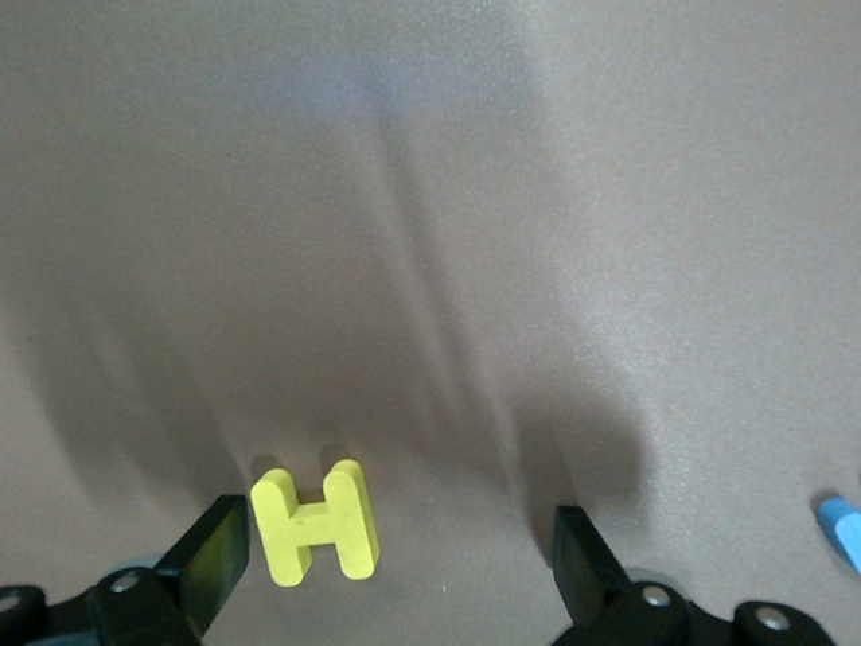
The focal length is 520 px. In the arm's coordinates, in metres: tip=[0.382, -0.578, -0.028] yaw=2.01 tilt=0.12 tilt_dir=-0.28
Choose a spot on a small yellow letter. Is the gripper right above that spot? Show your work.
Small yellow letter: pixel (291, 525)
Spot straight below the gripper: (402, 525)
Offset right in the image ~ -0.026 m
Offset up in the image ~ 0.015 m
Image right, in the arm's axes = (cos(yaw), sin(yaw)) = (cos(2.01), sin(2.01)) = (-0.425, 0.905)
Image up, in the arm's axes = (-sin(yaw), cos(yaw)) = (-0.905, -0.425)
Move = offset right * image right + offset up * image up = -0.026 * (-0.425, 0.905) + 0.015 * (-0.905, -0.425) = (-0.003, -0.030) m
New position = tip + move = (0.382, -0.578) + (-0.003, -0.030) = (0.379, -0.608) m
Distance to move = sqrt((-0.003)**2 + (-0.030)**2) = 0.030 m
Lined up (within 0.02 m)? 0.030 >= 0.02, so no
